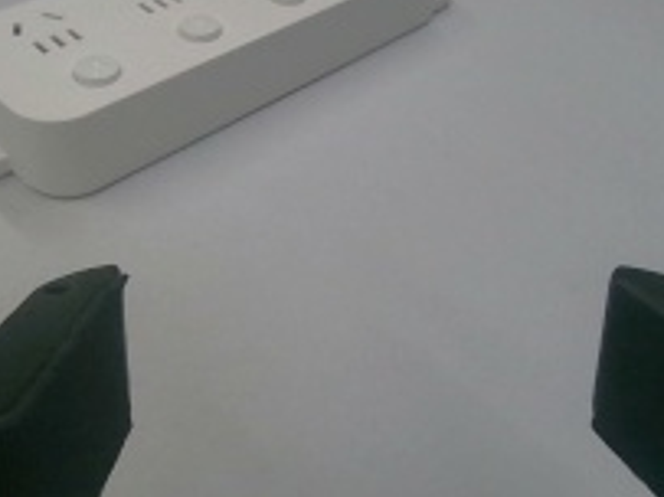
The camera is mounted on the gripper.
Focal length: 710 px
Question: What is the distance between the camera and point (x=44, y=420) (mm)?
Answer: 69mm or so.

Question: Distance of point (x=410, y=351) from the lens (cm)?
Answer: I'd estimate 20.4cm.

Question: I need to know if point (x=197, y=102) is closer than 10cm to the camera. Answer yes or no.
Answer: No.

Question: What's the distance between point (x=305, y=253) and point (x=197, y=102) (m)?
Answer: My estimate is 0.066m.

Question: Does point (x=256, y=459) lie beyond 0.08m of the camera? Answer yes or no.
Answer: Yes.

